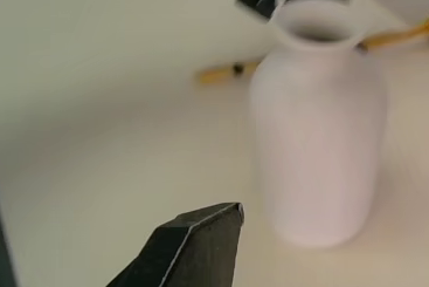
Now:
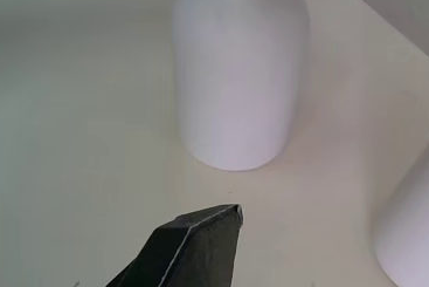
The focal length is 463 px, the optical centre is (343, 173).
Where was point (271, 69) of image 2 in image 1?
[349, 148]
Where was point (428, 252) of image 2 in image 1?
out of view
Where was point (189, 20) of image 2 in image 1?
[265, 104]
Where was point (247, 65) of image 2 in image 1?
[323, 146]
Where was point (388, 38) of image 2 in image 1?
out of view
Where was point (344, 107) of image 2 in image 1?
out of view
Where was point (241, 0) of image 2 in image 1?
[315, 82]
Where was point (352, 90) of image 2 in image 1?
out of view
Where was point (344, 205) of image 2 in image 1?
out of view
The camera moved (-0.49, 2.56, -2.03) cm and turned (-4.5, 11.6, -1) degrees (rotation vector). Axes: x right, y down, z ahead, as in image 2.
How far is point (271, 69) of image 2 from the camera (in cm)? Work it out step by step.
Same point in image 1: (349, 148)
Lens distortion: small
With the camera's turn undone = (349, 148) rotated by (4.5, -11.6, 1) degrees = (255, 110)
Shift in y = 110 - 69 = 41 px
Pixels from centre = 110 - 173 = -63 px
Depth = (focal length · move down - pixels from centre · move ahead) / shift = (463 · 2.56 - (-63) · (-2.03)) / 41 = (1185.28 - 127.89) / 41 = 1057.39 / 41 = 25.8 cm
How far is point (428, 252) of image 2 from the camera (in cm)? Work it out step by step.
Same point in image 1: out of view, so can't triangulate
Estimated depth ≈ 26.6 cm
